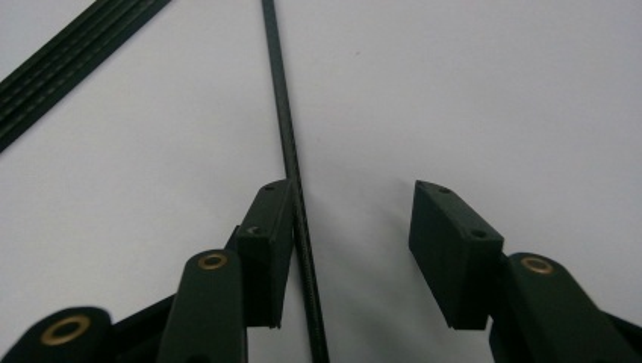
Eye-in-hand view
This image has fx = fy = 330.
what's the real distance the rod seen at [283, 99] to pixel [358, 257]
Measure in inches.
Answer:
About 2.7 inches.
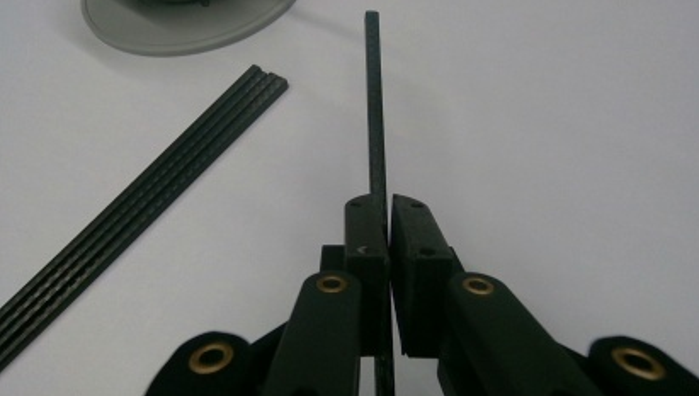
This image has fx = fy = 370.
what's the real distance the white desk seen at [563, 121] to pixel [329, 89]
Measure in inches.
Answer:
About 4.9 inches.
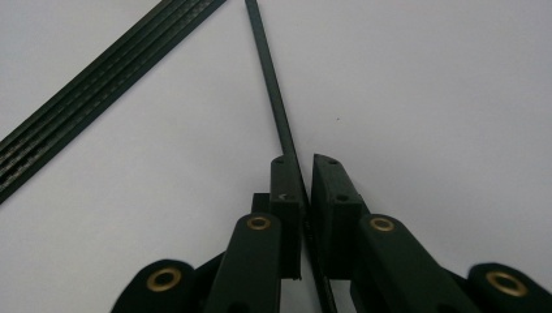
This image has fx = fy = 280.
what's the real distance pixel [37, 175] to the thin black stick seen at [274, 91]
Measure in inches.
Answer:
About 4.3 inches.
